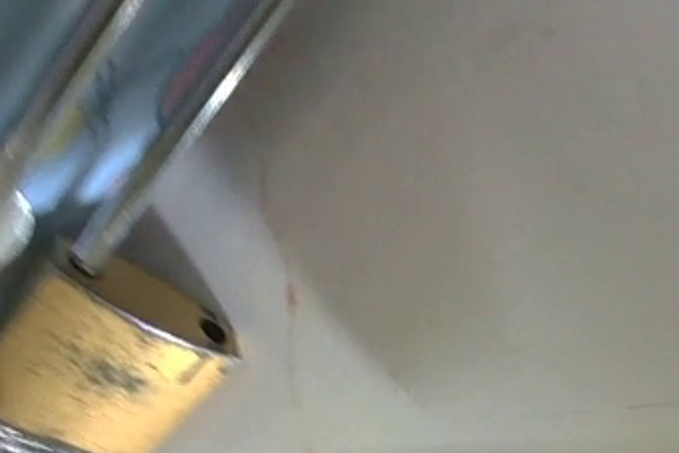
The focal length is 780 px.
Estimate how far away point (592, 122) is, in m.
0.093
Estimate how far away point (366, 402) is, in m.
0.110
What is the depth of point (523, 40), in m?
0.095
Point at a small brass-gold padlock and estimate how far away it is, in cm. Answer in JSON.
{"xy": [102, 358], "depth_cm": 10.2}
